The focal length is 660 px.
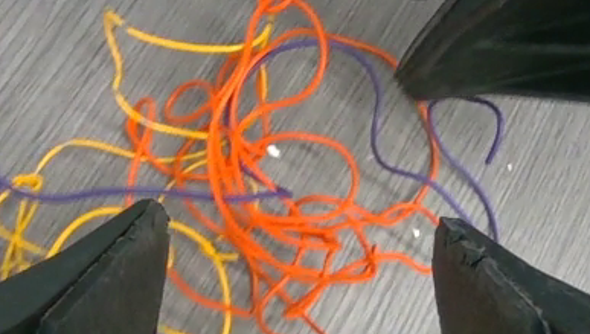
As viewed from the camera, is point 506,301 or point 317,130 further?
point 317,130

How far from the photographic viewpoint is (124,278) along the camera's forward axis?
11.7cm

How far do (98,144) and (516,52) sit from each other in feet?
0.454

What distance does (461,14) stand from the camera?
18.0cm

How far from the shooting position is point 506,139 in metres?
0.265

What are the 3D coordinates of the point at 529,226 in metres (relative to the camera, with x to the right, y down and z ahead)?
(0.094, 0.024, 0.262)

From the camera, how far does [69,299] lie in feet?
0.300

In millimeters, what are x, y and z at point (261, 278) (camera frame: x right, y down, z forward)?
(-12, 39, 233)

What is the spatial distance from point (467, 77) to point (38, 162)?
14.2 cm

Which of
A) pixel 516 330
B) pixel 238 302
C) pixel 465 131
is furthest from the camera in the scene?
pixel 465 131

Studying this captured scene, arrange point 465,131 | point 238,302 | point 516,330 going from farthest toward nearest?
point 465,131
point 238,302
point 516,330

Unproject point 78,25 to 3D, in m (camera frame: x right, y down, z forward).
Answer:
(-0.075, -0.049, 0.229)

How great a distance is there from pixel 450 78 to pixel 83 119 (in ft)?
0.404

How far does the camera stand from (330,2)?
25.4cm

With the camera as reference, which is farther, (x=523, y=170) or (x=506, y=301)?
(x=523, y=170)

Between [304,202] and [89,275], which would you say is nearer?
[89,275]

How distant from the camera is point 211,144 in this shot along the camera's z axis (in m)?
0.232

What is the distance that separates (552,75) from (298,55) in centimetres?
9.6

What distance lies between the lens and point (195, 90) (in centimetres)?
23.7

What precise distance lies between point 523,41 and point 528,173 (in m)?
0.097

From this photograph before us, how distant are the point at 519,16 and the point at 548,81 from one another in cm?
2.7

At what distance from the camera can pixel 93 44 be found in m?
0.230

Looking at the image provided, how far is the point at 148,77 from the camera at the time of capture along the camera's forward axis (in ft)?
0.764
